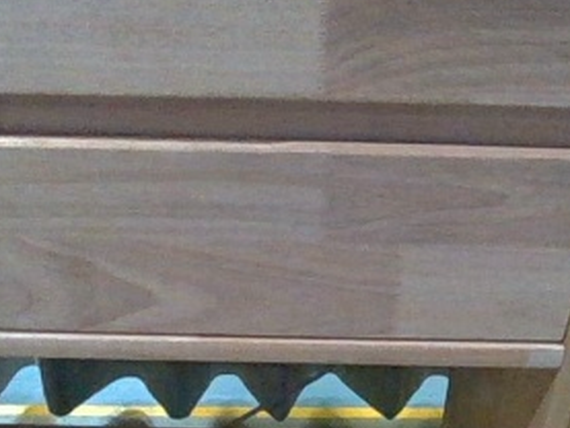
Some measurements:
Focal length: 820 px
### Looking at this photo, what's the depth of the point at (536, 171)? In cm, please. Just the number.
45.6

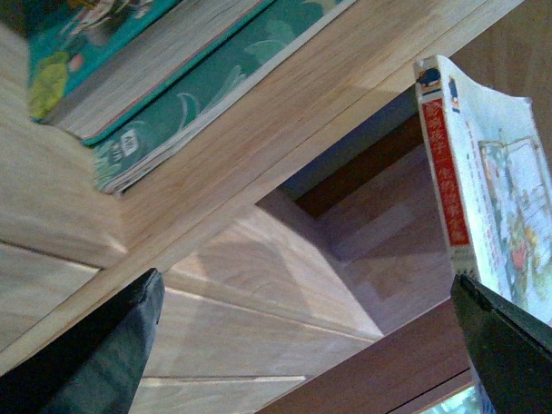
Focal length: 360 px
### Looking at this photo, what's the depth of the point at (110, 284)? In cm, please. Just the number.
21.6

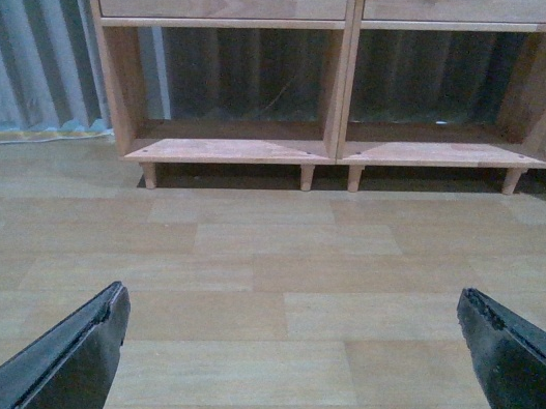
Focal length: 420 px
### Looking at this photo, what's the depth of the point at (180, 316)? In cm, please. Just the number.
78.6

